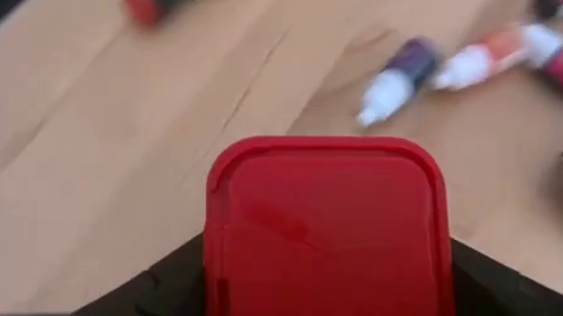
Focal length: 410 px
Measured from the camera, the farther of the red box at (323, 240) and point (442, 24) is point (442, 24).
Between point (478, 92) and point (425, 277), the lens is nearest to point (425, 277).
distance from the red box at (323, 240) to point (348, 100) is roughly 13.1 cm
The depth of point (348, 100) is 19.5 cm.
